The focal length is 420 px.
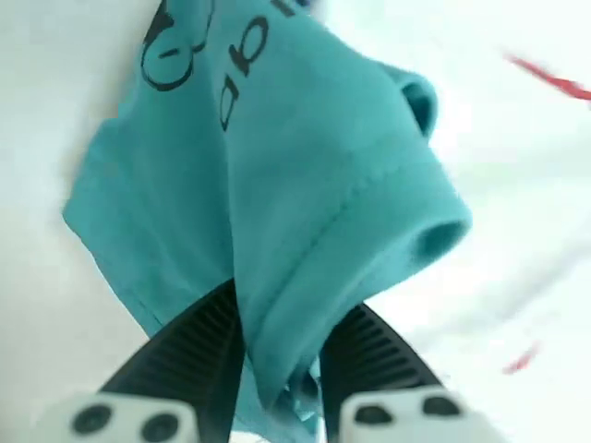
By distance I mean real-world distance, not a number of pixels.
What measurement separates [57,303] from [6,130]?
0.304 feet

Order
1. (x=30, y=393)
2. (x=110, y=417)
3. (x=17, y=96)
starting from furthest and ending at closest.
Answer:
(x=30, y=393)
(x=17, y=96)
(x=110, y=417)

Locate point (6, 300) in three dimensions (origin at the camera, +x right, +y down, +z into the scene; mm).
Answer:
(-160, 42, 223)

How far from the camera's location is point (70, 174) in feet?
0.70

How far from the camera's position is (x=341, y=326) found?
0.351ft

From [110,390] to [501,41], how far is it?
0.763 feet

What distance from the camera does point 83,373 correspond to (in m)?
0.24

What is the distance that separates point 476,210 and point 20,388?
0.28 metres

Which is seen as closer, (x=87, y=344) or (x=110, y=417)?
(x=110, y=417)

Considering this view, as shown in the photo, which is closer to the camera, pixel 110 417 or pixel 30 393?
pixel 110 417

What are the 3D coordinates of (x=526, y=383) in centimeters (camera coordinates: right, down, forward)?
(14.2, 10.4, 26.8)

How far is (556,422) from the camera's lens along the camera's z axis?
277mm

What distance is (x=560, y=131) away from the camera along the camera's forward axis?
0.23 m

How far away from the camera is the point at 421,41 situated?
213 mm

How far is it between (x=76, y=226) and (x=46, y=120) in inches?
2.14

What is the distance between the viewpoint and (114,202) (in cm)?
19.5

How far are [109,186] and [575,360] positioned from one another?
0.29 m

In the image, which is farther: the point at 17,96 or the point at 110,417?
the point at 17,96

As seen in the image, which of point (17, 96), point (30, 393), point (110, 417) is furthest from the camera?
point (30, 393)

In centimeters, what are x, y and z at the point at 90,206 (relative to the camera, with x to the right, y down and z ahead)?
(-10.2, -0.7, 19.9)

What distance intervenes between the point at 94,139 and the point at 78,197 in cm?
3.0

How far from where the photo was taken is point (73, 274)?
8.81 inches

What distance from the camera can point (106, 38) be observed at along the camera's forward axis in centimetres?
20.0
